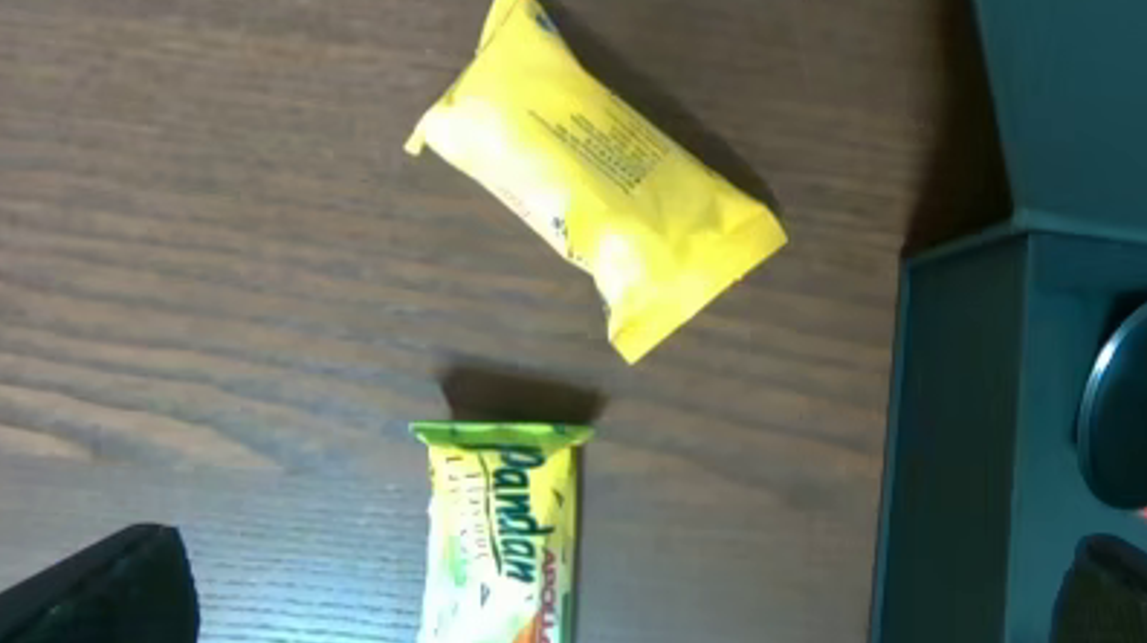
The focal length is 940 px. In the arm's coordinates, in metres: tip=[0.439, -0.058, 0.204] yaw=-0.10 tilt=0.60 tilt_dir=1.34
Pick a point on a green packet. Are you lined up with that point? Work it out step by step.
Green packet: at (505, 464)
Going straight down, the gripper lands at: (558, 449)
Gap right in the picture ≈ -0.016 m
Gap up in the picture ≈ -0.005 m
Picture right, in the arm's axes = (cos(yaw), sin(yaw)) = (cos(-0.10), sin(-0.10)) = (0.995, -0.100)
Picture up, in the arm's axes = (-sin(yaw), cos(yaw)) = (0.100, 0.995)
Move = gap right × picture right + gap up × picture up = -0.016 × (0.995, -0.100) + (-0.005) × (0.100, 0.995) = (-0.016, -0.003) m
Goal = tip + move = (0.439, -0.058) + (-0.016, -0.003) = (0.423, -0.061) m
Distance to move = √((-0.016)² + (-0.003)²) = 0.016 m
Lined up (within 0.02 m)? 0.016 < 0.02, so yes
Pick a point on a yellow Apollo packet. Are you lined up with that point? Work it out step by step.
Yellow Apollo packet: at (641, 215)
Going straight down, the gripper lands at: (558, 449)
Gap right in the picture ≈ 0.023 m
Gap up in the picture ≈ 0.070 m
Picture right, in the arm's axes = (cos(yaw), sin(yaw)) = (cos(-0.10), sin(-0.10)) = (0.995, -0.100)
Picture up, in the arm's axes = (-sin(yaw), cos(yaw)) = (0.100, 0.995)
Move = gap right × picture right + gap up × picture up = 0.023 × (0.995, -0.100) + 0.070 × (0.100, 0.995) = (0.030, 0.067) m
Goal = tip + move = (0.439, -0.058) + (0.030, 0.067) = (0.469, 0.009) m
Distance to move = √(0.030² + 0.067²) = 0.073 m
Lined up (within 0.02 m)? 0.073 ≥ 0.02, so no
